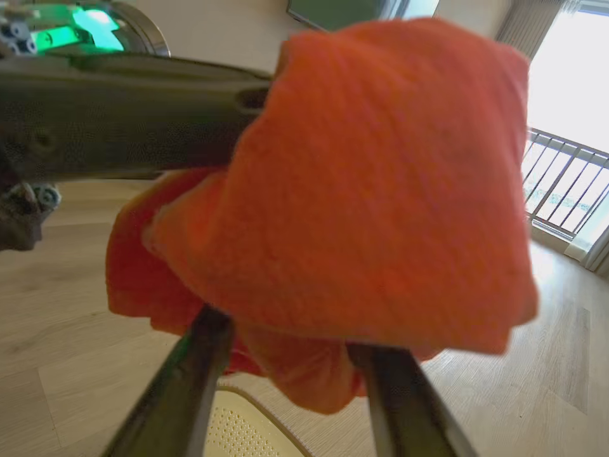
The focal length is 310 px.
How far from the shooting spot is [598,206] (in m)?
2.919

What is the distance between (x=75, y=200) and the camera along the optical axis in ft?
3.608

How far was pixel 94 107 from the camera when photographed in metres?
0.072

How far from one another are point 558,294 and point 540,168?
178.6 cm

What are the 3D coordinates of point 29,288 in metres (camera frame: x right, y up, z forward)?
(-0.653, -0.143, 0.704)

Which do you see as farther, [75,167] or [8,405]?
[8,405]

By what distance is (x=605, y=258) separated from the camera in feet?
9.175

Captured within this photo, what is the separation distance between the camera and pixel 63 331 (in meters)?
0.646

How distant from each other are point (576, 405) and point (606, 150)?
2879 mm

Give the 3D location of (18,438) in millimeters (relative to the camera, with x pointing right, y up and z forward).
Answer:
(-446, -327, 449)

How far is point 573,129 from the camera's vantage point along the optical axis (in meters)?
2.993

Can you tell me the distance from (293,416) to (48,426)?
0.433 meters

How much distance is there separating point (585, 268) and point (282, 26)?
317.4 cm

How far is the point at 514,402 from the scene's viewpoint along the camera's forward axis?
0.947 meters

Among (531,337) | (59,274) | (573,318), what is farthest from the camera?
(573,318)

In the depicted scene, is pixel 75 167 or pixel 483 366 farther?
pixel 483 366

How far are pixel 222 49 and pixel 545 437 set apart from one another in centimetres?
180.4

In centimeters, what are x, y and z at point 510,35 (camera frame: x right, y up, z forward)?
(196.0, 184.2, 303.8)

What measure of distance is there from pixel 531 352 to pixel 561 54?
10.232ft

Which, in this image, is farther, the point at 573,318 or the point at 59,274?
the point at 573,318

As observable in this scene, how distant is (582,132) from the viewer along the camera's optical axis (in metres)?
2.958

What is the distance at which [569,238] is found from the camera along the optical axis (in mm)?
3038

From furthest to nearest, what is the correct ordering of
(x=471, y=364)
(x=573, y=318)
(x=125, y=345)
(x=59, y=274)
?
(x=573, y=318)
(x=471, y=364)
(x=59, y=274)
(x=125, y=345)
